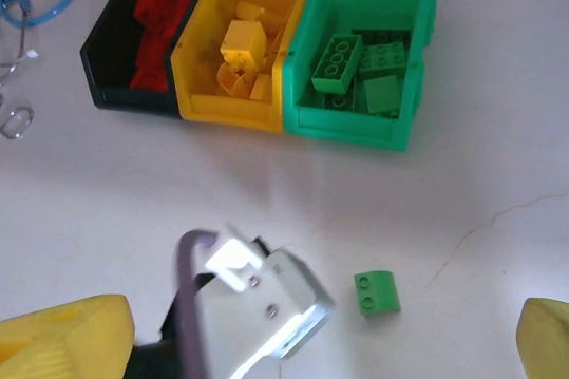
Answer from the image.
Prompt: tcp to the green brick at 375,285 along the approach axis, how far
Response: 187 mm

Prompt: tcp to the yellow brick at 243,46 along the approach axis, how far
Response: 342 mm

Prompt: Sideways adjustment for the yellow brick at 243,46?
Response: Left: 79 mm

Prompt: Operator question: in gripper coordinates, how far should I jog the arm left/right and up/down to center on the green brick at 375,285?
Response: Right: 41 mm / down: 161 mm

